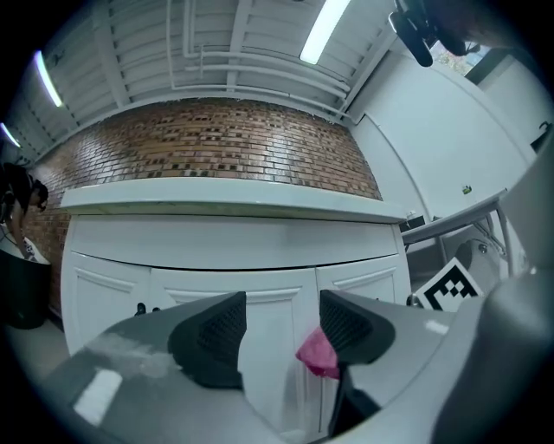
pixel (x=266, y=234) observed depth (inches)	9.0
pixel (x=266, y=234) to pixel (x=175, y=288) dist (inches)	7.0
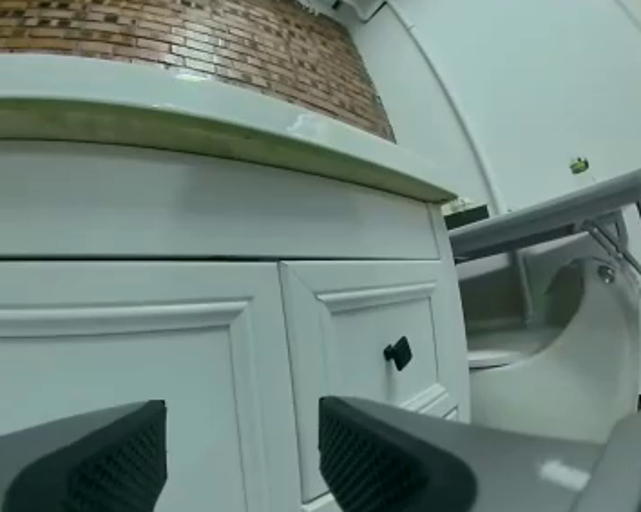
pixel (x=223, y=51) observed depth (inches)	32.6
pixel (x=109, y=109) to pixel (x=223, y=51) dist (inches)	38.7
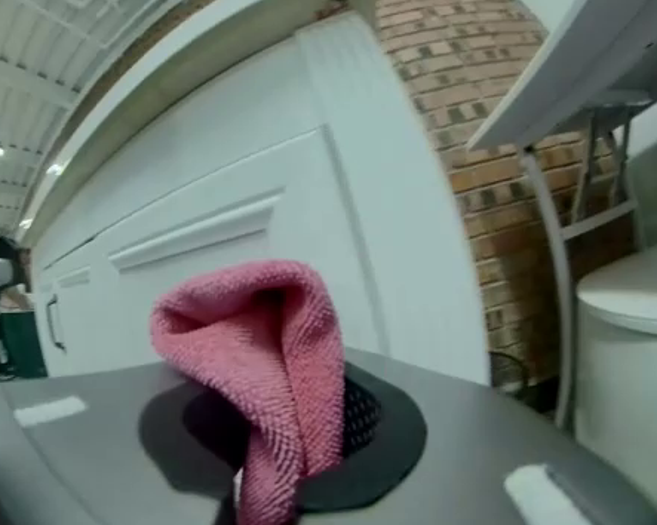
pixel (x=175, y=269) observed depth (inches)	5.7
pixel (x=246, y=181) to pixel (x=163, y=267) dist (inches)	4.0
